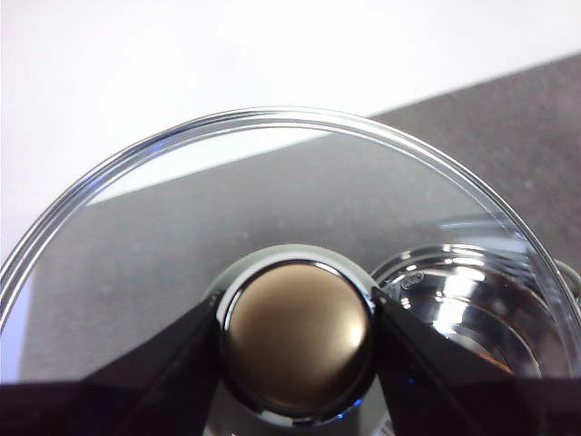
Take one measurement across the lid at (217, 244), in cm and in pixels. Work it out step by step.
Physical size ~ 21.2 cm
Edges: (16, 246), (537, 241)
Size in pixels = sqrt((537 - 16)**2 + (246 - 241)**2) = 521 px
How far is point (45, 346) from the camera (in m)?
0.626
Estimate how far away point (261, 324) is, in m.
0.104
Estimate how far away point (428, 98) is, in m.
0.864
